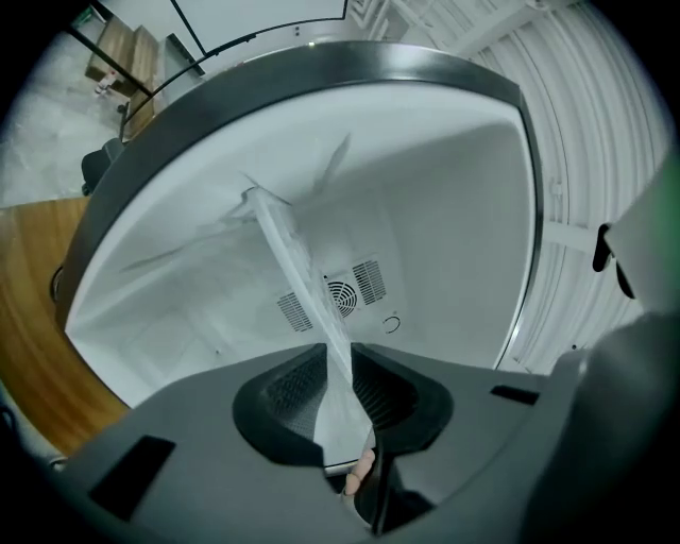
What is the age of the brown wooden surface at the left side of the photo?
The age of the wooden surface cannot be determined from the photo.
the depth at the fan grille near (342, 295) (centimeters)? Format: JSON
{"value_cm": 29.5}
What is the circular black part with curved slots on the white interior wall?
It is a round fan grille.
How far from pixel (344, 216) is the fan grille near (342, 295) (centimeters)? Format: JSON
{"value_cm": 14.3}
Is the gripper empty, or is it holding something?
The gripper is holding a long, pale object between its jaws.
